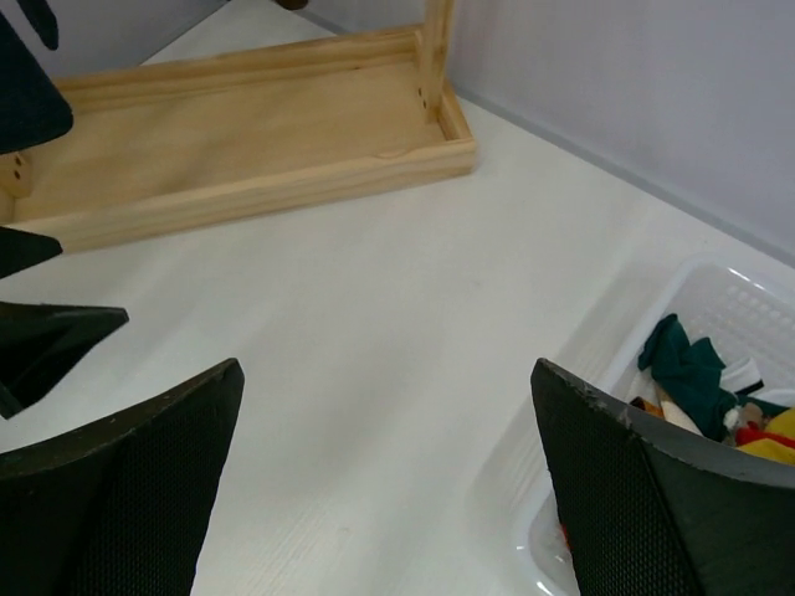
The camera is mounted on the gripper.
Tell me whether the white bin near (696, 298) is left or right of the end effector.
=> Right.
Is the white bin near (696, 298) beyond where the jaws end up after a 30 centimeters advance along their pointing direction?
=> No.
